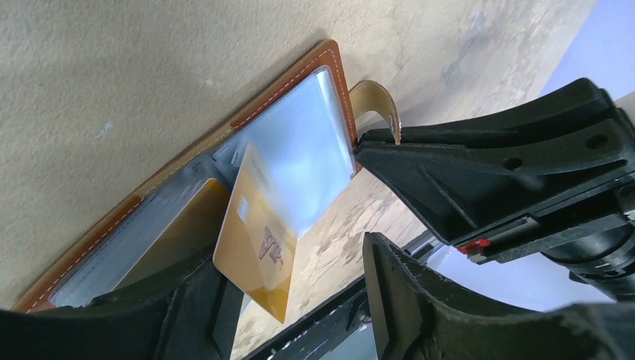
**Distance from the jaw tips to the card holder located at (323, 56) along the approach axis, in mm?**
Around 56 mm to go.

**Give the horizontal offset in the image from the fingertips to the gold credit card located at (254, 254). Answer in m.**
Maybe 0.020 m to the left.

